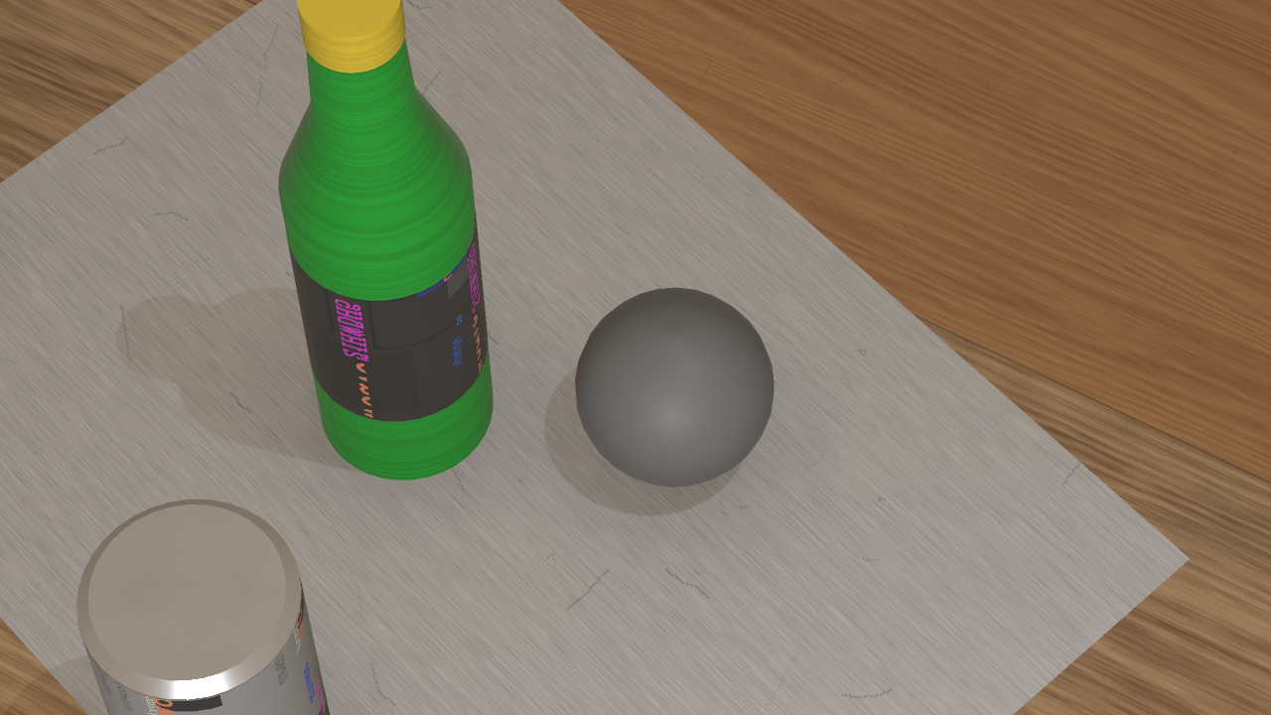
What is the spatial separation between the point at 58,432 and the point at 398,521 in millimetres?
124

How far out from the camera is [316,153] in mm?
979

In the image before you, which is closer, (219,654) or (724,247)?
(219,654)

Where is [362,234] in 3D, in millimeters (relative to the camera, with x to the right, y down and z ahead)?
(-83, -37, 990)

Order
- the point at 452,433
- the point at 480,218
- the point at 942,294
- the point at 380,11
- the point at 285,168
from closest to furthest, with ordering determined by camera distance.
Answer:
1. the point at 380,11
2. the point at 285,168
3. the point at 452,433
4. the point at 480,218
5. the point at 942,294

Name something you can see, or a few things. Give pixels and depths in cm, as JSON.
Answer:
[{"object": "bottle", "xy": [384, 251], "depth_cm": 99.5}]

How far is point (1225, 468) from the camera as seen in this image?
1.113m

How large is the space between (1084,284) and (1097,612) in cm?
118.4

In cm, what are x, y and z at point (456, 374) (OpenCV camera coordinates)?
(-5.9, 0.6, 107.1)

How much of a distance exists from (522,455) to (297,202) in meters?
0.160

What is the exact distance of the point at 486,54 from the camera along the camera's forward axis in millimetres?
1208

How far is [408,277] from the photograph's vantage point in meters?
1.008

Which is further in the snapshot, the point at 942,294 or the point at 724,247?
the point at 942,294

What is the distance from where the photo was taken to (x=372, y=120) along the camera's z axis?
0.960 metres

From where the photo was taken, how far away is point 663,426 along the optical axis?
1.063 m

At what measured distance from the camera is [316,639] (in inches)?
42.66

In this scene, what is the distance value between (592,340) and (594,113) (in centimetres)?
13.8

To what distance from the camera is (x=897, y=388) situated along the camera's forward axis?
113.1 cm
